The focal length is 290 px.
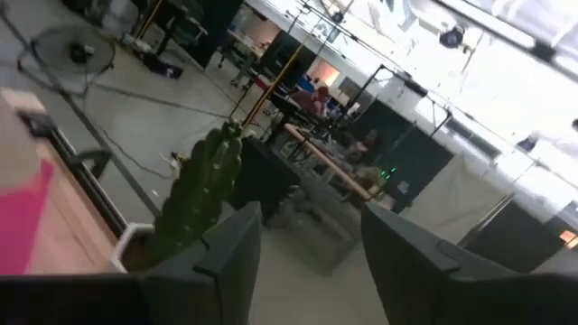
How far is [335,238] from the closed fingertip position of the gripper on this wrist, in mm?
3405

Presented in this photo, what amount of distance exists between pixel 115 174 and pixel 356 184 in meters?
1.923

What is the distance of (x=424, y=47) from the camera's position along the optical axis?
391.8 cm

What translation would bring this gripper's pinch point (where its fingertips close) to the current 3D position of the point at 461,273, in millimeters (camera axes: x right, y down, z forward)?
(25, 4, -50)

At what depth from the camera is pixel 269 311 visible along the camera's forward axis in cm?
196.6

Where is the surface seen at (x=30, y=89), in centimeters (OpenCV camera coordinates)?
(-201.4, -58.5, 227.5)

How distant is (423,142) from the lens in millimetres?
3650

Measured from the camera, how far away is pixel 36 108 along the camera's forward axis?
70.3 centimetres

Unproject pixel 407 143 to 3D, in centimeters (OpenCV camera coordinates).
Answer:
(153.2, -25.7, 369.3)

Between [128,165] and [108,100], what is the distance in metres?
1.059

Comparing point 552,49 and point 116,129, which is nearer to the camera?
point 552,49

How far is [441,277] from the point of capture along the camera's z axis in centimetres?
6.1

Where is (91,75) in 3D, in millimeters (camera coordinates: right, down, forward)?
(-1798, -820, 2672)

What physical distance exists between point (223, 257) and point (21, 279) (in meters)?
0.035

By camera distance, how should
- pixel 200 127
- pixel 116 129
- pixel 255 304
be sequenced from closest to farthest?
pixel 255 304 < pixel 116 129 < pixel 200 127

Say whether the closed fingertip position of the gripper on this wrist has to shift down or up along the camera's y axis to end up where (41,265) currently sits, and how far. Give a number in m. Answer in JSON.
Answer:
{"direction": "down", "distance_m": 0.138}

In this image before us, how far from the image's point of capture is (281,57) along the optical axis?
311.2 cm

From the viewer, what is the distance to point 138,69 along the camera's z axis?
166.32 inches

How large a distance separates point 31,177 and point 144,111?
3.114 metres

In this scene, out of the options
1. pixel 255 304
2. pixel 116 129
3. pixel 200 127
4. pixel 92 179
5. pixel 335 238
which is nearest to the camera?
pixel 92 179

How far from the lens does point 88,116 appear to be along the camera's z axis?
247.5 cm

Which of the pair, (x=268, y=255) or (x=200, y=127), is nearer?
(x=268, y=255)

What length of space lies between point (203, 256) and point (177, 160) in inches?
116.47

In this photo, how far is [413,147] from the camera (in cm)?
368.0

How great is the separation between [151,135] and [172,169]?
516 mm

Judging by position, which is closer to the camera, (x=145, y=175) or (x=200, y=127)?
(x=145, y=175)

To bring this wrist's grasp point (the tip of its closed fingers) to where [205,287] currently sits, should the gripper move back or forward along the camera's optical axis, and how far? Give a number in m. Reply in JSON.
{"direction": "back", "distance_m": 0.059}
